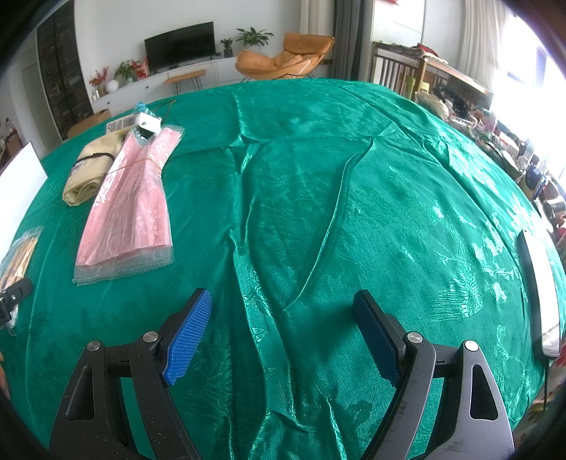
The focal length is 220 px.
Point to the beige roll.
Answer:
(92, 170)

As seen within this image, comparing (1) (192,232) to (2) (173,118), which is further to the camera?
(2) (173,118)

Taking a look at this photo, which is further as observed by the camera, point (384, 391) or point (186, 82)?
point (186, 82)

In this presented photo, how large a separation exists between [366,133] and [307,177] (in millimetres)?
137

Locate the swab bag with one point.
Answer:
(18,258)

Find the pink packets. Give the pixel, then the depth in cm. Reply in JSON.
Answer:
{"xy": [131, 209], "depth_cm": 14.5}

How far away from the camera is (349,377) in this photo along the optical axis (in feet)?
0.30

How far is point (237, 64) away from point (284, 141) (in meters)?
1.85

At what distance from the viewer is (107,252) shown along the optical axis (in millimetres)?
127

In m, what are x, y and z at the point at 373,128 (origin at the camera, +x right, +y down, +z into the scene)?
(0.132, -0.149, 0.263)

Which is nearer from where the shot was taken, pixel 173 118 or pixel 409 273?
pixel 409 273

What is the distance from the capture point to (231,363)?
9.6 centimetres

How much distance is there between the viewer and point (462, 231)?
0.15 metres

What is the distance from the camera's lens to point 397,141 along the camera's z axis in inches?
9.47

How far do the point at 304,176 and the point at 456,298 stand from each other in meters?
0.16

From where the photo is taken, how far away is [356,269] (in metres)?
0.13

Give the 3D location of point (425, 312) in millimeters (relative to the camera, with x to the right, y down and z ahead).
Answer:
(90, 49, 108)

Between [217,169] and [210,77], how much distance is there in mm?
2656

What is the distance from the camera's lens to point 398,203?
16.8cm

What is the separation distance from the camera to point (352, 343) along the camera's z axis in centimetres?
10.2
